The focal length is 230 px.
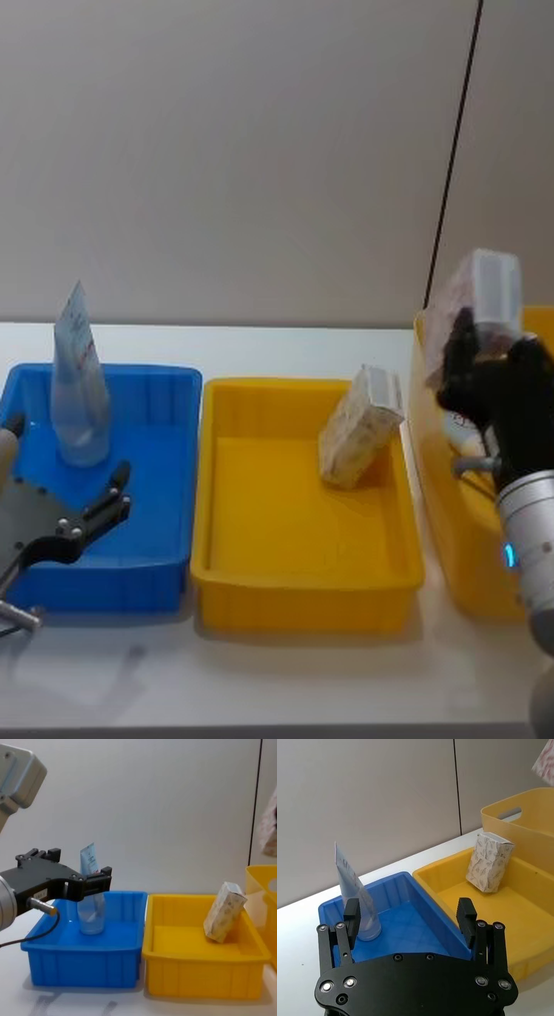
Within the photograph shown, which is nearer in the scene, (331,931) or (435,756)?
(331,931)

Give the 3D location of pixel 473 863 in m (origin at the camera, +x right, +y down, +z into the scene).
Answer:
(0.113, -0.028, 0.452)

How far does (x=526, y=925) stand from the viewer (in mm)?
373

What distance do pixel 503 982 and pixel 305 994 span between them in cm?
30.4

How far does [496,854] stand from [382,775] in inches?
10.94

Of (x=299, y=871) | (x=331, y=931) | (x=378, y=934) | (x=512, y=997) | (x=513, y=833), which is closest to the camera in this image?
(x=512, y=997)

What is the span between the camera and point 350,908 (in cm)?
16.4

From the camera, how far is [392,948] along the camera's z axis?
0.351m

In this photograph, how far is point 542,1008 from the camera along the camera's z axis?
0.908 feet

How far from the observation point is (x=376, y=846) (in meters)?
0.541

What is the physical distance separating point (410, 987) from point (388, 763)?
1.500 ft

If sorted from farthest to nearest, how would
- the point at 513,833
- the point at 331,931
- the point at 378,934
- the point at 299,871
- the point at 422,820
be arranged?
1. the point at 422,820
2. the point at 299,871
3. the point at 513,833
4. the point at 378,934
5. the point at 331,931

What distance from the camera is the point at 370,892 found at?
39.3 centimetres

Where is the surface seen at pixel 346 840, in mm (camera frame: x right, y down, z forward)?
(-154, -81, 493)

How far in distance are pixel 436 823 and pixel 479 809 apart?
148mm

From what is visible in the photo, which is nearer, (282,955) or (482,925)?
(482,925)

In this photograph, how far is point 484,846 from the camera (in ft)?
1.392

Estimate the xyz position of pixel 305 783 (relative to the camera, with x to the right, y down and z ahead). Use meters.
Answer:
(-0.200, -0.171, 0.399)

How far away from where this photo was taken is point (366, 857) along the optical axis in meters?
0.541

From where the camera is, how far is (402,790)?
50.5 cm

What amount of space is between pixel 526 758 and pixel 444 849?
0.348m

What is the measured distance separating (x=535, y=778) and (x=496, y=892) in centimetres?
47.1

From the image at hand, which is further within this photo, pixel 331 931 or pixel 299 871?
pixel 299 871
